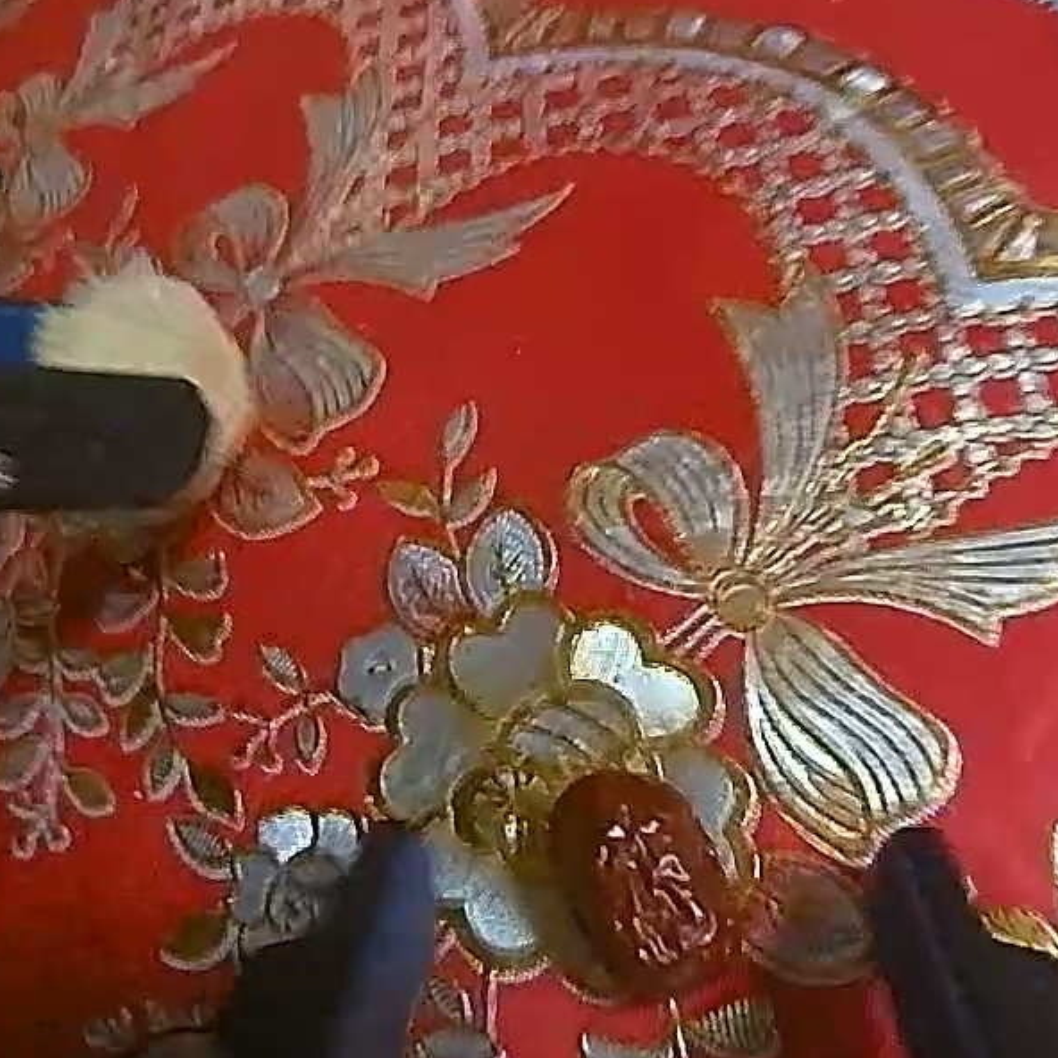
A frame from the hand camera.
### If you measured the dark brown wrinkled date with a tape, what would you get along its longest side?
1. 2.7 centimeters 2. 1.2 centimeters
1. 2.7 centimeters

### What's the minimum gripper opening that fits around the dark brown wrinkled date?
1.8 centimeters.

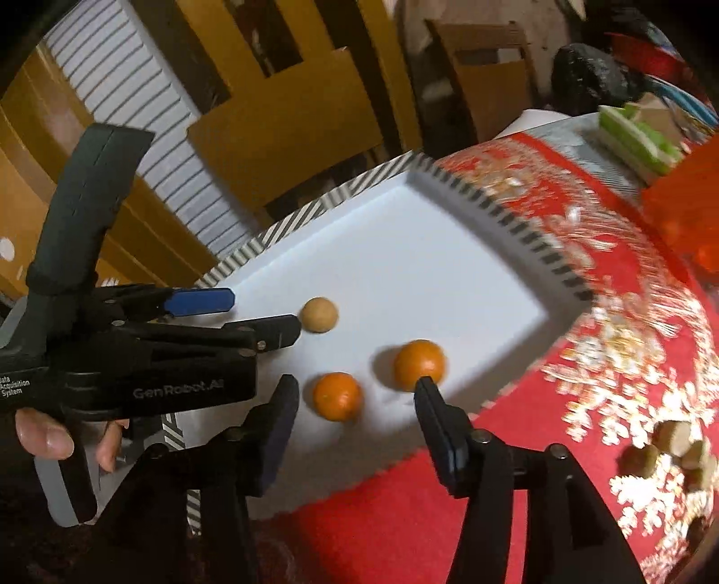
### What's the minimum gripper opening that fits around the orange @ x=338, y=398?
3.1 centimeters.

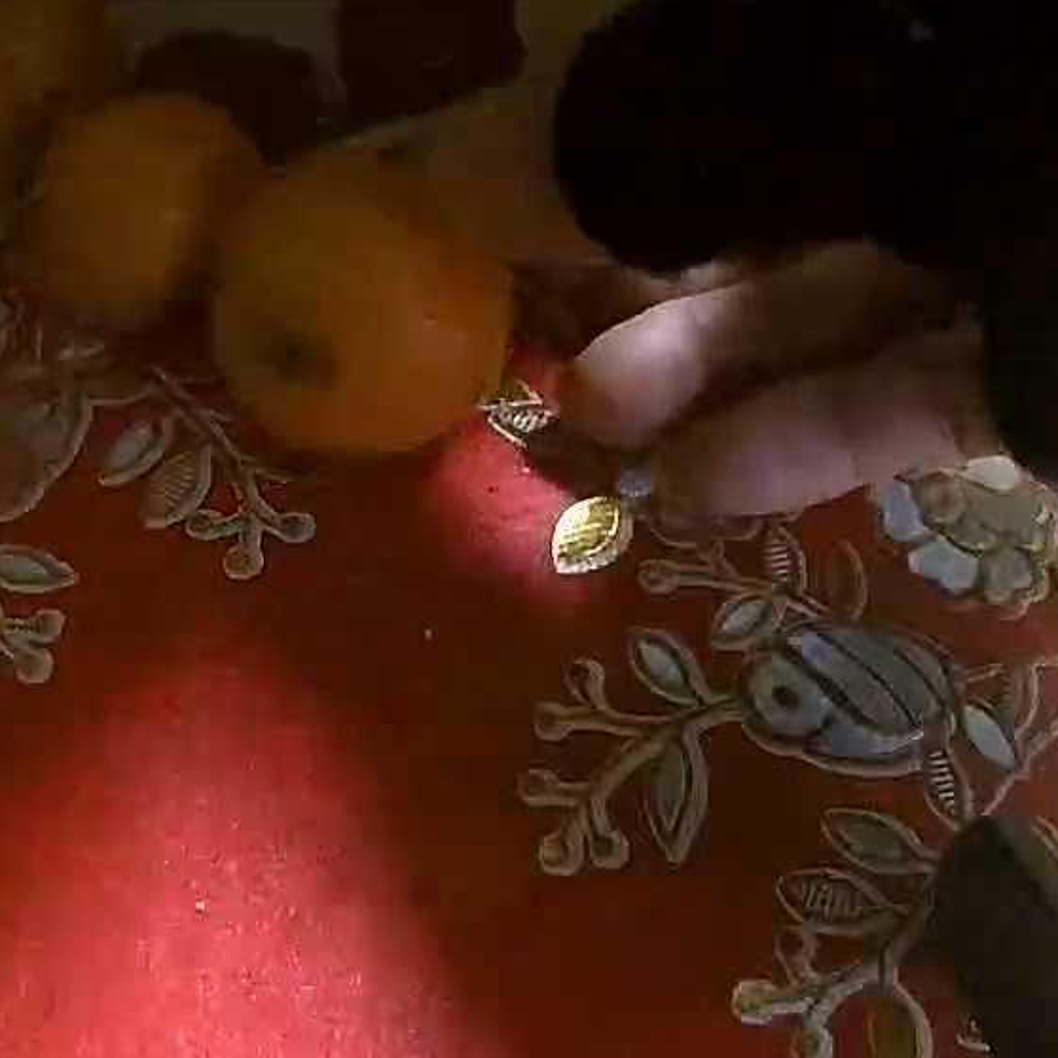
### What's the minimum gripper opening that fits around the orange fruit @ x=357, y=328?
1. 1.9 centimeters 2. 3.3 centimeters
2. 3.3 centimeters

